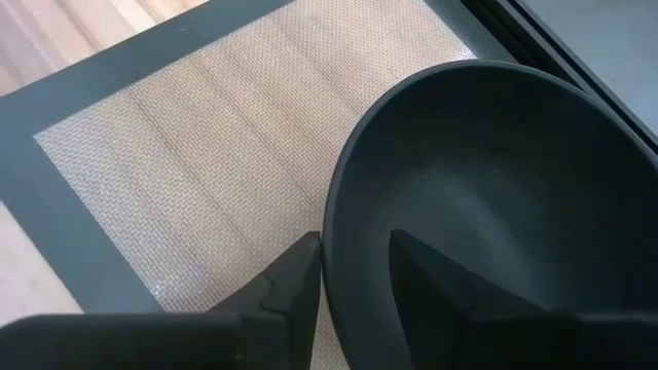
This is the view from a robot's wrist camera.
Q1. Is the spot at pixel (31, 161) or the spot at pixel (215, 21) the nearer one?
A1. the spot at pixel (31, 161)

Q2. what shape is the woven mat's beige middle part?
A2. it looks rectangular with straight edges.

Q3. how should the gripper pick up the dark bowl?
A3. pinch it by the rim

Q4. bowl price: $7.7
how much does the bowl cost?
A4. the bowl costs $7.7.

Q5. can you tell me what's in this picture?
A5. a robot gripper is at the rim of a dark bowl, next to a beige woven mat with a dark border on a light wood-look surface.

